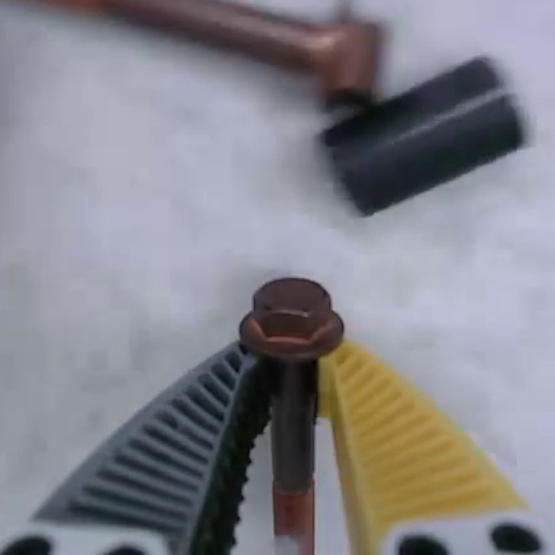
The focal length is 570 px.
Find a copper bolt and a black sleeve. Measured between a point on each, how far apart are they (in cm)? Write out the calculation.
Copper bolt: pixel (290, 320), depth ≈ 11.8 cm
Black sleeve: pixel (421, 153), depth ≈ 11.9 cm
Gap in the image plane ≈ 4.4 cm
Depth gap = 11.9 - 11.8 = 0.1 cm
Straight-line distance = √(gap in the image plane² + depth gap²) = √(4.4² + 0.1²) = 4.4 cm
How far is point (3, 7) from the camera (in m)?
0.118
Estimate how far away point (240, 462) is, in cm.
9.5
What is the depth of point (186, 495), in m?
0.083
